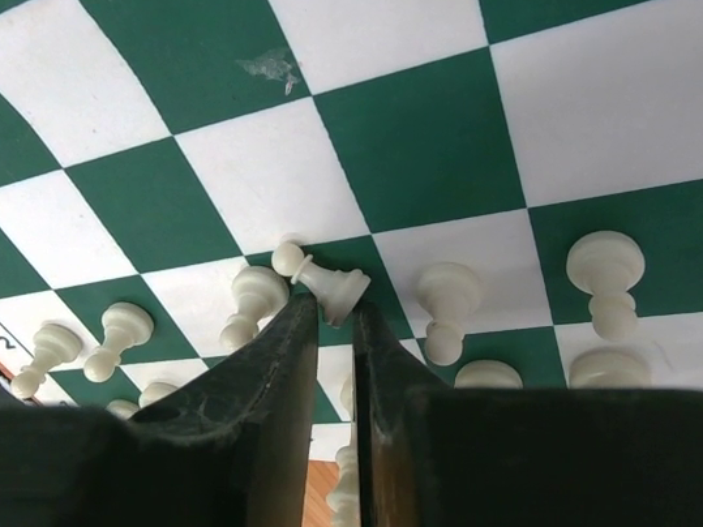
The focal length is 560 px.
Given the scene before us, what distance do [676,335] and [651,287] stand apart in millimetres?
17

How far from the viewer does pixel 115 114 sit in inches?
5.08

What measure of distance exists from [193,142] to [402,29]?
0.184 feet

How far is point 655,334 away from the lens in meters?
0.14

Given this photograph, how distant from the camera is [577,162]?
111 millimetres

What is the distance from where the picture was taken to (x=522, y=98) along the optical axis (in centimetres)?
10.6

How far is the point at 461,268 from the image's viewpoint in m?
0.14

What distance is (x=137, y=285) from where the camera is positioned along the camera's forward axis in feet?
0.55

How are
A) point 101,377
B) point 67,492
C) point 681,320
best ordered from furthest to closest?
1. point 101,377
2. point 681,320
3. point 67,492

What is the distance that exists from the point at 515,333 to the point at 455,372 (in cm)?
2.3

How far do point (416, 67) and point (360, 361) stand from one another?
0.06 m

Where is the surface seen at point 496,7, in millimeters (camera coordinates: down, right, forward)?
(-45, 25, 96)

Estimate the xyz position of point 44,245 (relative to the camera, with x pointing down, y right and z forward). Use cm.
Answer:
(-0.5, -9.1, 16.7)

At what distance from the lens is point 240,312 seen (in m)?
0.15

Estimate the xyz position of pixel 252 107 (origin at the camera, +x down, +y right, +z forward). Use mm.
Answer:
(-34, -21, 120)

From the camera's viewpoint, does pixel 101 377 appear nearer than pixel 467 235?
No

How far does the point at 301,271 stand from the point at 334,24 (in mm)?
62

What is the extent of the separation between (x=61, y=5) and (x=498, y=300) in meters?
0.12

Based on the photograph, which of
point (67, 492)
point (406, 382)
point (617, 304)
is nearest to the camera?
point (67, 492)

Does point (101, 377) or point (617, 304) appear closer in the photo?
point (617, 304)

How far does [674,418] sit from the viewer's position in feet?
0.11

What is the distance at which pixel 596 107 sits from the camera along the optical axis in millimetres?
103
